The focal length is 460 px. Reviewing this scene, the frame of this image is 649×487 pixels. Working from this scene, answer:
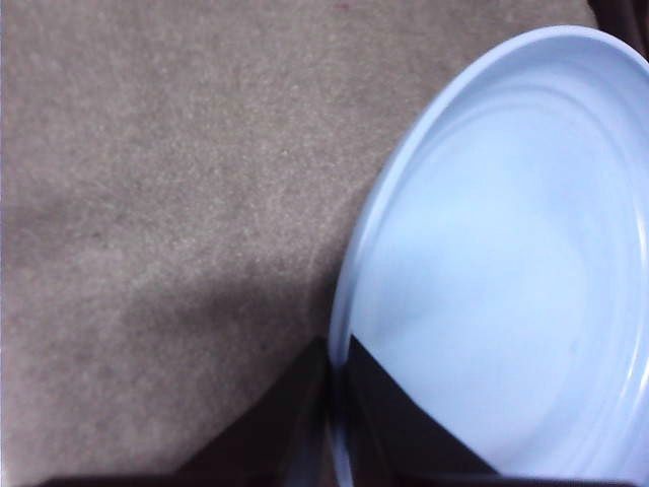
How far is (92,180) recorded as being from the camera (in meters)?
0.14

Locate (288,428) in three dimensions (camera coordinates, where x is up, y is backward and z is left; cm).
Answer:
(-3.2, -7.9, 0.8)

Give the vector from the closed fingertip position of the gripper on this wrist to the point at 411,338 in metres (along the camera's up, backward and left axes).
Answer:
(0.001, -0.014, -0.023)

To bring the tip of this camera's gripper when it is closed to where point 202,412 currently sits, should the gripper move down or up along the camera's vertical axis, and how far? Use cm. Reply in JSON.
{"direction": "down", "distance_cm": 2.4}

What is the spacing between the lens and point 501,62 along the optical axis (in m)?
0.12

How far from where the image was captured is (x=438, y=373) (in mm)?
144

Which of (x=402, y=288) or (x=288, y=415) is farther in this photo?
(x=402, y=288)

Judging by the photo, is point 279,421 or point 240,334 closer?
point 279,421

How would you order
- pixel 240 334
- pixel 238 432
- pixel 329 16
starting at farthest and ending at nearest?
pixel 329 16
pixel 240 334
pixel 238 432

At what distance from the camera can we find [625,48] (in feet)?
0.47

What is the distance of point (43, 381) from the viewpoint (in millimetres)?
126

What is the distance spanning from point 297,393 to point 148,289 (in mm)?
72

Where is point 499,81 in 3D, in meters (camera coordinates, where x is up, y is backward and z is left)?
(0.047, -0.135, -0.049)

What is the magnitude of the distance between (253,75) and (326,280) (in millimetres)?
79

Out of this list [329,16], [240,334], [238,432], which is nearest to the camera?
[238,432]

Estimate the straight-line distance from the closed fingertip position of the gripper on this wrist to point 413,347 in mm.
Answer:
28

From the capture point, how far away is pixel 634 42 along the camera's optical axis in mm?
257

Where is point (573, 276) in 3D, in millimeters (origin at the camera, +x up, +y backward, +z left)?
(-13, -172, -90)

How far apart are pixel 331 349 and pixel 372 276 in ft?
0.09

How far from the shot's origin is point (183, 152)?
0.494 feet

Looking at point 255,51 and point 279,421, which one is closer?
point 279,421

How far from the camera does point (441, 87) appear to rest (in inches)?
8.15

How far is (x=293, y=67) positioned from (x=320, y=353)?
0.11m

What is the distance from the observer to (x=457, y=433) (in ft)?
0.48

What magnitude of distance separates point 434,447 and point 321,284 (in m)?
0.10

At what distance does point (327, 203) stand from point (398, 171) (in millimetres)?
70

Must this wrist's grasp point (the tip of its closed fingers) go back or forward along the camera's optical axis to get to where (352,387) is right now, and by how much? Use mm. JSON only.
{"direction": "back", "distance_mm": 28}
